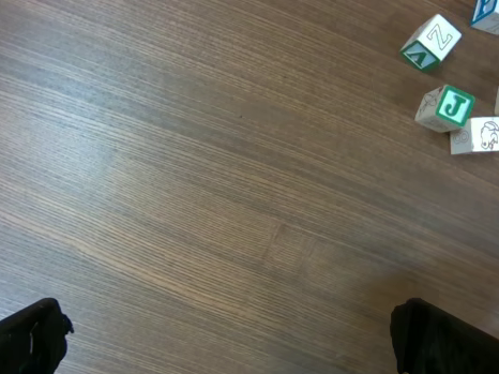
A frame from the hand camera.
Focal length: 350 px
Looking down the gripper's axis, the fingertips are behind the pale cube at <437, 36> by 265mm.
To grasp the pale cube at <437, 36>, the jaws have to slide right.
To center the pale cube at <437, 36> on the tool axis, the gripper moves 180mm to the right and 63mm up.
